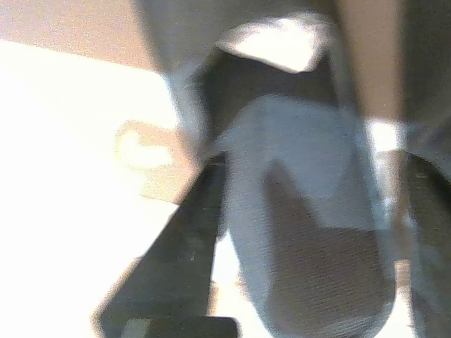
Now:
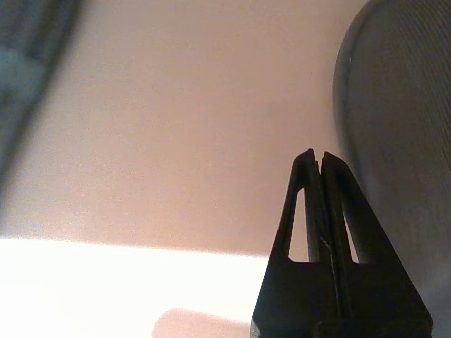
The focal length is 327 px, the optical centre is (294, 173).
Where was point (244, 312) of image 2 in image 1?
[93, 90]
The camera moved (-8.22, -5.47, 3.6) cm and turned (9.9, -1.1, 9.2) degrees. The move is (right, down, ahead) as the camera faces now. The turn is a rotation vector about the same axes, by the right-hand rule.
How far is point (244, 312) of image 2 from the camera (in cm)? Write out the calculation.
Same point in image 1: (93, 90)
Lens distortion: small
Without the rotation = (93, 90) rotated by (-9.9, 1.1, -9.2) degrees = (100, 180)
Parallax in x = 100 − 244 = -144 px
Pixels from centre = 100 − 294 = -194 px
Depth = (focal length × move right − pixels from centre × move ahead) ÷ parallax = (327 × (-8.22) − (-194) × 3.6) ÷ (-144) = (-2687.94 − (-698.4)) ÷ (-144) = -1989.54 ÷ (-144) = 13.8 cm
